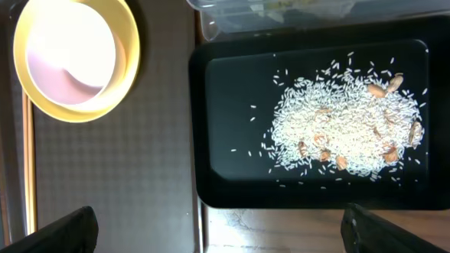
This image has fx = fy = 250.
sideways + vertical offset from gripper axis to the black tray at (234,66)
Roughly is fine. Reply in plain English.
2 cm to the right and 2 cm up to line up with the black tray at (234,66).

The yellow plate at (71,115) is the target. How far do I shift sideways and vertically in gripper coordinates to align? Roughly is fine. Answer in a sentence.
In gripper coordinates, pointing the fingers straight at the yellow plate at (71,115) calls for a shift of 20 cm to the left and 4 cm down.

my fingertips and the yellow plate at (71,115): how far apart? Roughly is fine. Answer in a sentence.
The yellow plate is 32 cm away.

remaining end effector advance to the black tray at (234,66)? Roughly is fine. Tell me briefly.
Roughly 24 cm ahead of the tips.

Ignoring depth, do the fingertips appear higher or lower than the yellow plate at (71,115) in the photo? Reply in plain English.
In the photo, the fingertips appear lower than the yellow plate at (71,115).

